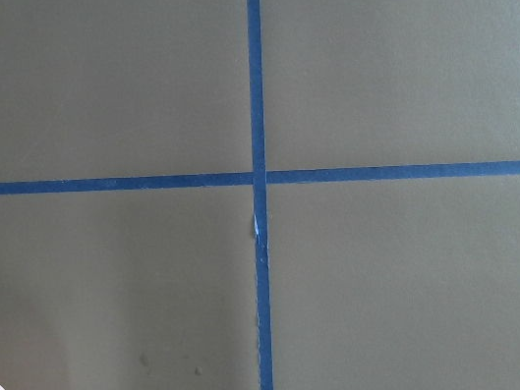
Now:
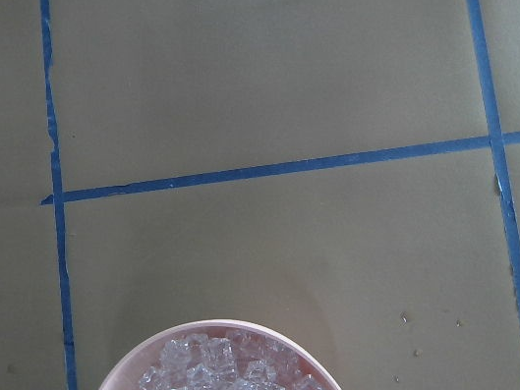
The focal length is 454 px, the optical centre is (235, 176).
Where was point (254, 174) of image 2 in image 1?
[6, 190]
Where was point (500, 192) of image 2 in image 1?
[256, 234]
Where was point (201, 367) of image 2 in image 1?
out of view
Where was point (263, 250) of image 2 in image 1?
[8, 274]
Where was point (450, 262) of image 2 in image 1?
[196, 306]
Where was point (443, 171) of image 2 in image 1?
[201, 206]
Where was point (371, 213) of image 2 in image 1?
[122, 245]
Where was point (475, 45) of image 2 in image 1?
[250, 72]
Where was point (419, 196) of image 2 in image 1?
[173, 232]
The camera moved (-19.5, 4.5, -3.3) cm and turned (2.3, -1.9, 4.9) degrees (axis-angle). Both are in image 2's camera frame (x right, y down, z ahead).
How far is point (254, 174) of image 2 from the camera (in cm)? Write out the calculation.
Same point in image 1: (6, 190)
Lens distortion: small
Corrected for the turn = (6, 190) rotated by (-2.3, 1.9, -4.9) degrees = (27, 227)
Shift in x = 27 - 254 = -227 px
Pixels from centre = 27 - 235 = -208 px
Depth = (focal length × move right - pixels from centre × move ahead) / shift = (454 × (-19.5) - (-208) × (-3.3)) / (-227) = (-8853 - 686.4) / (-227) = -9539.4 / (-227) = 42.0 cm
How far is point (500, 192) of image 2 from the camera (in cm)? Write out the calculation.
Same point in image 1: (256, 234)
Lens distortion: small
Corrected for the turn = (256, 234) rotated by (-2.3, 1.9, -4.9) degrees = (277, 250)
Shift in x = 277 - 500 = -223 px
Pixels from centre = 277 - 235 = 42 px
Depth = (focal length × move right - pixels from centre × move ahead) / shift = (454 × (-19.5) - 42 × (-3.3)) / (-223) = (-8853 - (-138.6)) / (-223) = -8714.4 / (-223) = 39.1 cm
